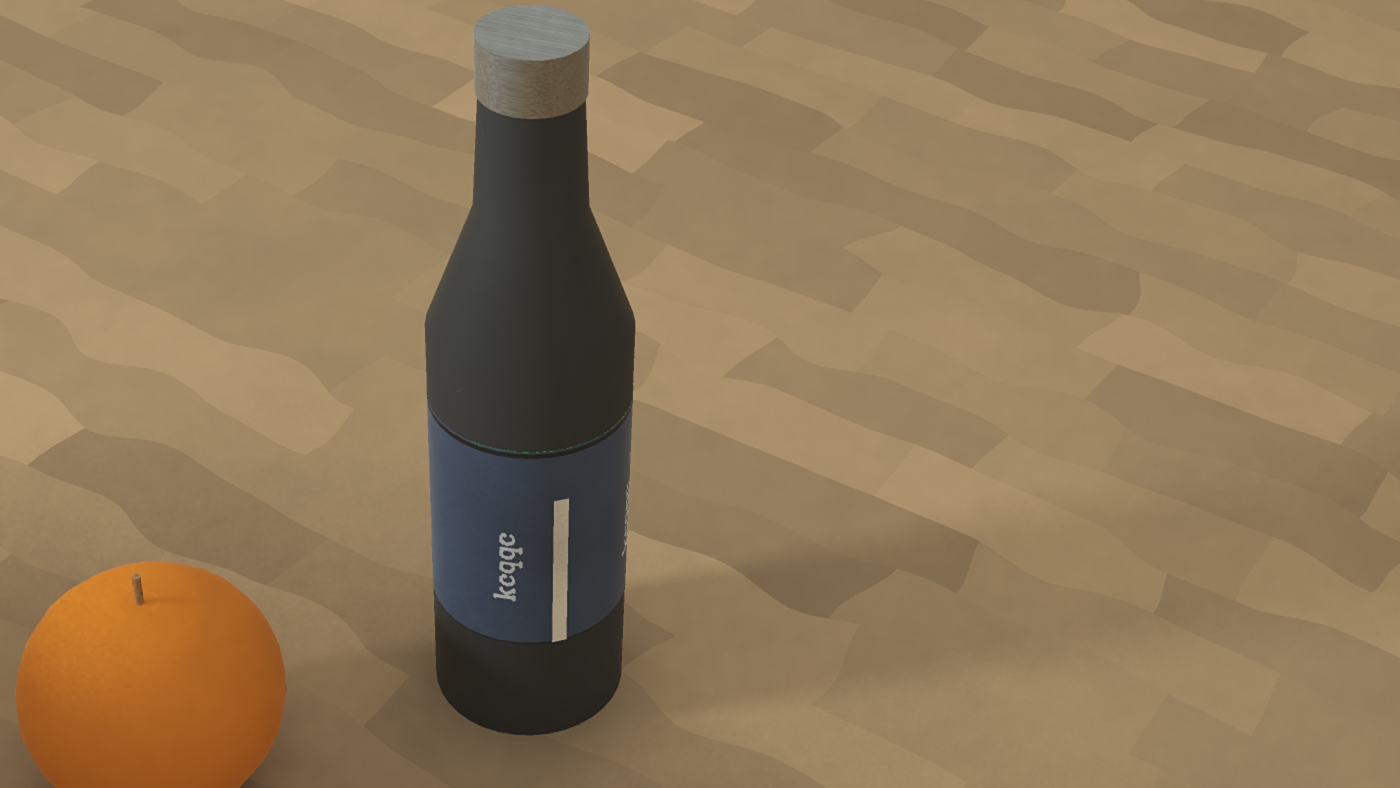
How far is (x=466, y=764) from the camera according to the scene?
66.1 centimetres

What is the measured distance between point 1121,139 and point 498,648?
0.459 metres

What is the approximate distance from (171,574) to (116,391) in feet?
0.637

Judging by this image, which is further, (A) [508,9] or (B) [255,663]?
(B) [255,663]

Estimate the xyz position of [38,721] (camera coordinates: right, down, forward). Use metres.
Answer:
(-0.186, 0.092, 0.601)

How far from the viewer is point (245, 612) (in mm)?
623

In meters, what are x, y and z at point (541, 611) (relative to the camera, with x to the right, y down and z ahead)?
(-0.047, 0.065, 0.639)

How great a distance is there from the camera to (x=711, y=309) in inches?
33.77

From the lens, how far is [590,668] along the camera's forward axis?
2.180 feet

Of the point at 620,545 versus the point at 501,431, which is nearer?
the point at 501,431

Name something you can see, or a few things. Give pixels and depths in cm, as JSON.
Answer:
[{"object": "bottle", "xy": [529, 401], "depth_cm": 59.0}]

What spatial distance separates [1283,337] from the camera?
0.863m

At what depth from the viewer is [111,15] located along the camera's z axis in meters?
1.023

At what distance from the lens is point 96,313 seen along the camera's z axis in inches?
32.85

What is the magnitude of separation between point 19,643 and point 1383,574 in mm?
464

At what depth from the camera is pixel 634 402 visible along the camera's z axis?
31.80 inches

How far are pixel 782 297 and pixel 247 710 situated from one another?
13.00 inches

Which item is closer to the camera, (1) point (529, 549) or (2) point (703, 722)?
(1) point (529, 549)
